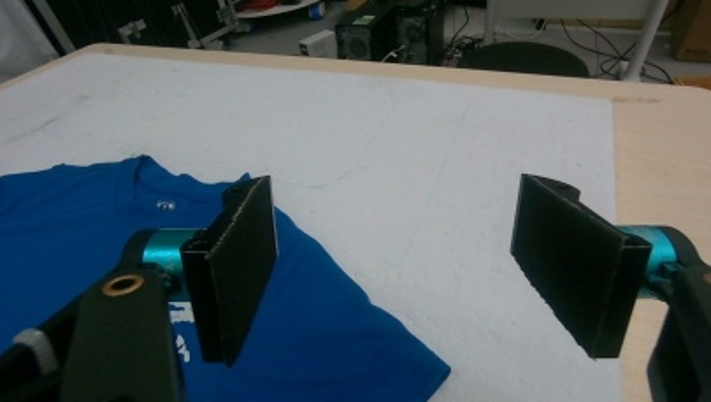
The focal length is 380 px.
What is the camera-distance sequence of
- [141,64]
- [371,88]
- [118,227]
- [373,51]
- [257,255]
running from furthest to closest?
[373,51]
[141,64]
[371,88]
[118,227]
[257,255]

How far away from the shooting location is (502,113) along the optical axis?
1.184 ft

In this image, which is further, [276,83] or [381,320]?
[276,83]

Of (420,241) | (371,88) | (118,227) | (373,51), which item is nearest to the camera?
(420,241)

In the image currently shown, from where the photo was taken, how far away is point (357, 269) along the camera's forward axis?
24.7cm

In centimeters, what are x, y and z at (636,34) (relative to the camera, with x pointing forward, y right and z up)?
(192.9, 142.9, 84.9)

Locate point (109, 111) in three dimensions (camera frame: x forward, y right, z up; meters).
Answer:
(0.473, -0.306, 0.112)

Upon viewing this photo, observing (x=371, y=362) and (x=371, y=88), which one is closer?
(x=371, y=362)

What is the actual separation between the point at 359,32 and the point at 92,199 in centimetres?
144.1

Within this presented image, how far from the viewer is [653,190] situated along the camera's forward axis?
10.51 inches

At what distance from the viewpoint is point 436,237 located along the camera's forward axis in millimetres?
257

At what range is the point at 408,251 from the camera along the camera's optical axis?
252mm

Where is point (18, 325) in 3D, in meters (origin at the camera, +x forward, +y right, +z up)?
(0.242, -0.215, -0.080)

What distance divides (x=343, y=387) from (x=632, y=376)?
139 mm

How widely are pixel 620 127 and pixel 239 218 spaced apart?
357mm

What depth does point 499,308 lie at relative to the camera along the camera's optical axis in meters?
0.215

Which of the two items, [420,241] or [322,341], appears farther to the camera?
[420,241]

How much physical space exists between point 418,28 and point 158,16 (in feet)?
3.706

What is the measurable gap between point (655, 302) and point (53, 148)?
0.552 meters

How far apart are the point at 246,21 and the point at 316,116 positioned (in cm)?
249.9

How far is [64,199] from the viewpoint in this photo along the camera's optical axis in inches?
13.15

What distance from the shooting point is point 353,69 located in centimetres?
47.5

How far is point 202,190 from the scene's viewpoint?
0.319 m
